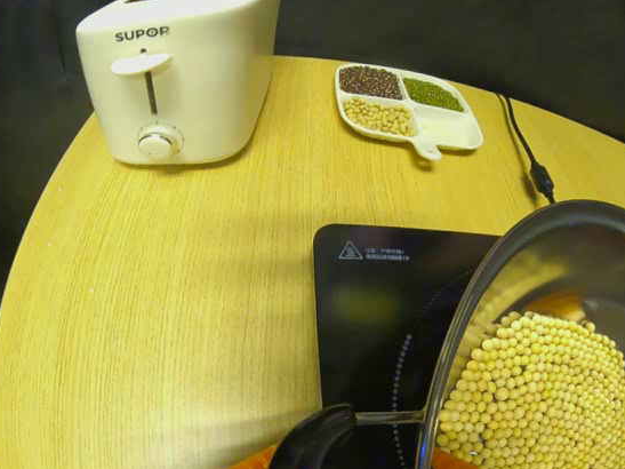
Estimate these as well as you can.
<question>How much more distant than the spot at pixel (91, 320) is the spot at pixel (181, 237) in meters?</question>
<answer>Estimated 0.045m.</answer>
